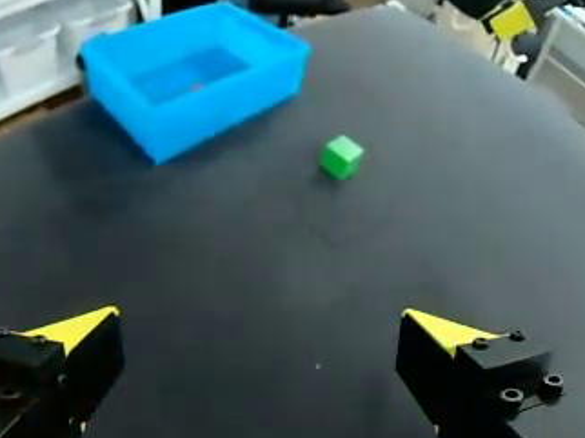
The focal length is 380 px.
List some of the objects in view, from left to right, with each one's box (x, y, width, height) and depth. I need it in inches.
- blue plastic bin: [82, 2, 229, 162]; 18.9 in
- green cube: [320, 134, 43, 46]; 15.2 in

